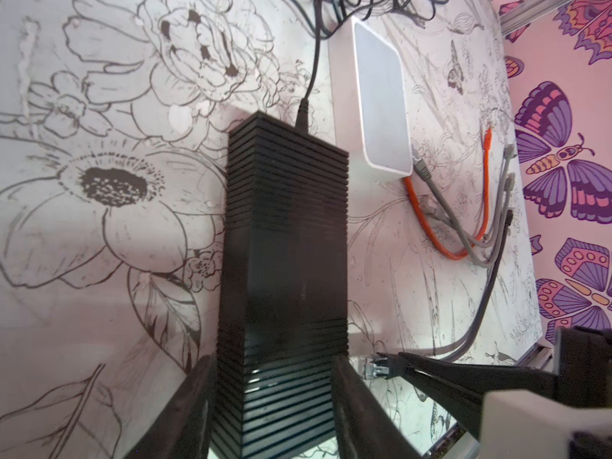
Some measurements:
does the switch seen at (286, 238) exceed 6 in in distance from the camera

nope

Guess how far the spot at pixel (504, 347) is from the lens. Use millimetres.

428 mm

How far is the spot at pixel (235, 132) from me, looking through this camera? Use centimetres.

12.6 cm

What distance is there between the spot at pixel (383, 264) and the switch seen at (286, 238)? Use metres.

0.131 m

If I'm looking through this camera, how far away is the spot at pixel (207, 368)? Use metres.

0.081 m

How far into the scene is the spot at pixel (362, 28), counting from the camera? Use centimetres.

19.3 cm

